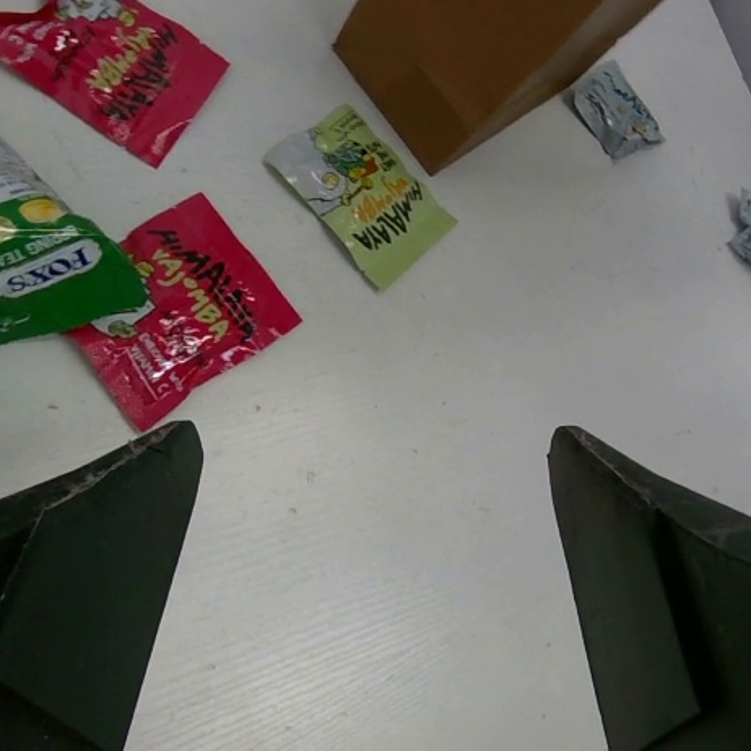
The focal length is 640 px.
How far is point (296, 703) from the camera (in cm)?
29.8
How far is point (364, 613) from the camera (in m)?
0.327
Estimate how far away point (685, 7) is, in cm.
70.8
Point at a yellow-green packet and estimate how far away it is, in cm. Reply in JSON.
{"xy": [361, 195], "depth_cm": 39.0}
